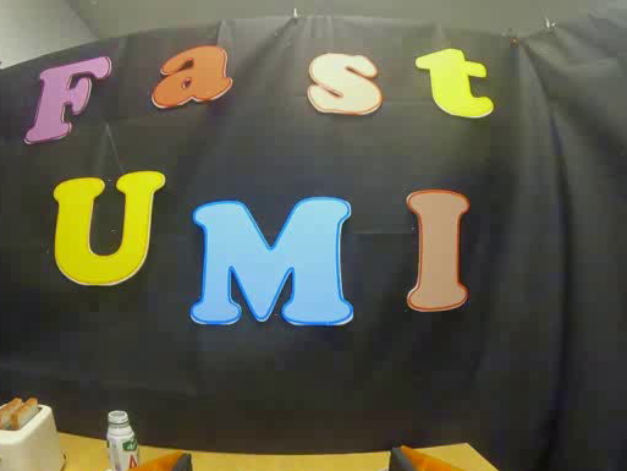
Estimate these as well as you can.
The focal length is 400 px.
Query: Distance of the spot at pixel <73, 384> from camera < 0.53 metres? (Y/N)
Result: N
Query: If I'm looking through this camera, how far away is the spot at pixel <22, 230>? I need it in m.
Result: Approximately 0.884 metres.
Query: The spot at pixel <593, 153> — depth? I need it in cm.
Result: Roughly 87.4 centimetres from the viewpoint.
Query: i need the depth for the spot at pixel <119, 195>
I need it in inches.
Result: I'd say 35.6 inches.
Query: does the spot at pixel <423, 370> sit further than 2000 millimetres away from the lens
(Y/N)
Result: N
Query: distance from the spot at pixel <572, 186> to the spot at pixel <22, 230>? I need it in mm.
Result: Somewhere around 1485 millimetres.
